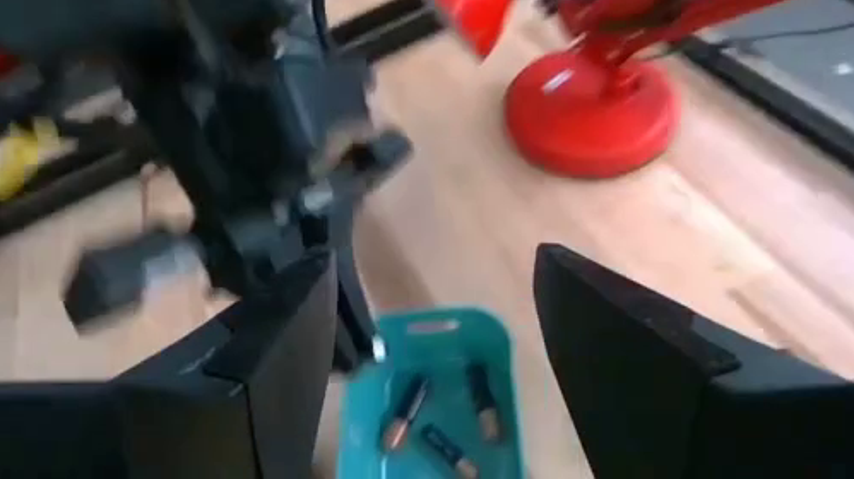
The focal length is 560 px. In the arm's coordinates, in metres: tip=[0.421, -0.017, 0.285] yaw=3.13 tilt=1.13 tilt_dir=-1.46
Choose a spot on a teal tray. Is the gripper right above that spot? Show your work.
Teal tray: pixel (445, 339)
Where the gripper would land: below the picture
Error right in the picture ~ -0.038 m
Error up in the picture ~ 0.111 m
Picture right, in the arm's axes = (cos(yaw), sin(yaw)) = (cos(3.13), sin(3.13)) = (-1.000, 0.012)
Picture up, in the arm's axes = (-sin(yaw), cos(yaw)) = (-0.012, -1.000)
Move = error right * picture right + error up * picture up = -0.038 * (-1.000, 0.012) + 0.111 * (-0.012, -1.000) = (0.037, -0.111) m
Goal = tip + move = (0.421, -0.017) + (0.037, -0.111) = (0.458, -0.128) m
Length of the move = sqrt(0.037**2 + (-0.111)**2) = 0.117 m
Lined up (within 0.02 m)? 0.117 >= 0.02, so no
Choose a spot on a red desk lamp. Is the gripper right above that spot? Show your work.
Red desk lamp: pixel (591, 101)
Where the gripper would land: below the picture
Error right in the picture ~ 0.104 m
Error up in the picture ~ 0.315 m
Picture right, in the arm's axes = (cos(yaw), sin(yaw)) = (cos(3.13), sin(3.13)) = (-1.000, 0.012)
Picture up, in the arm's axes = (-sin(yaw), cos(yaw)) = (-0.012, -1.000)
Move = error right * picture right + error up * picture up = 0.104 * (-1.000, 0.012) + 0.315 * (-0.012, -1.000) = (-0.108, -0.314) m
Goal = tip + move = (0.421, -0.017) + (-0.108, -0.314) = (0.313, -0.331) m
Length of the move = sqrt((-0.108)**2 + (-0.314)**2) = 0.332 m
Lined up (within 0.02 m)? 0.332 >= 0.02, so no
